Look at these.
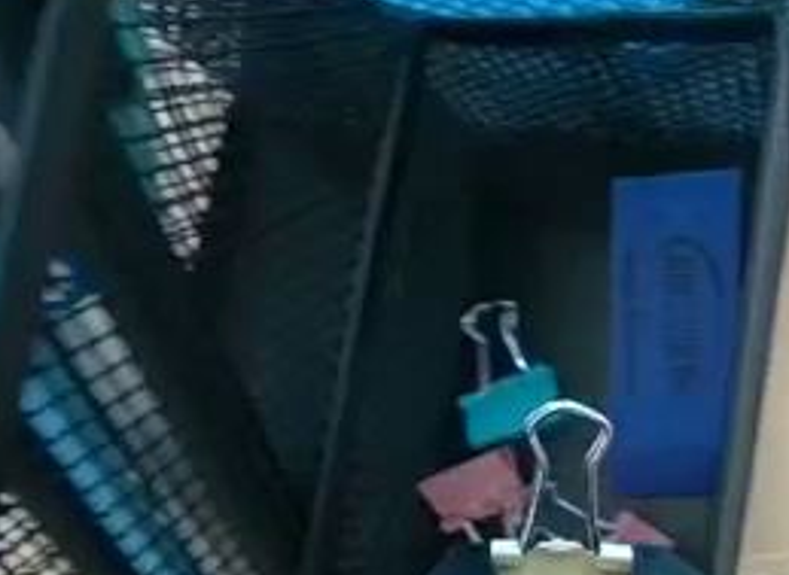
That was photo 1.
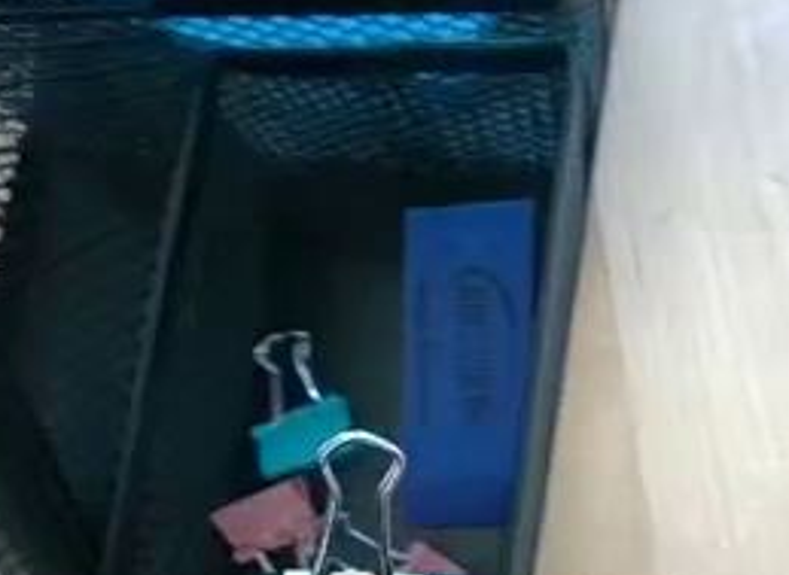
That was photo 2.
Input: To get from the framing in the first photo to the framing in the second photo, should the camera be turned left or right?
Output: Right.
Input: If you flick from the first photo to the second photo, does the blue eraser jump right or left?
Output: Left.
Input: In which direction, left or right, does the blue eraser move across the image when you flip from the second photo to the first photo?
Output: Right.
